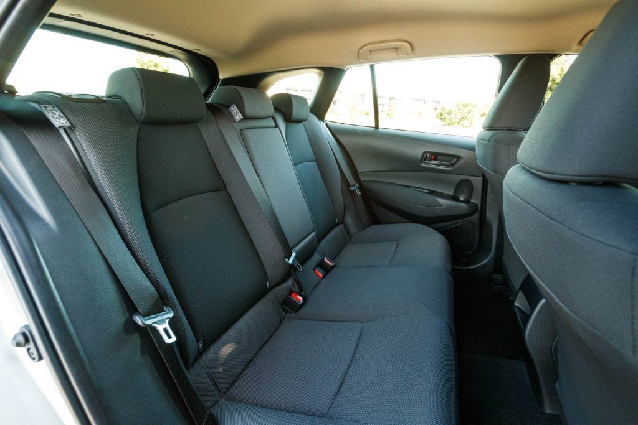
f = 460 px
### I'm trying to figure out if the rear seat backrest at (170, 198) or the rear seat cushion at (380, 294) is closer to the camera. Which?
The rear seat backrest

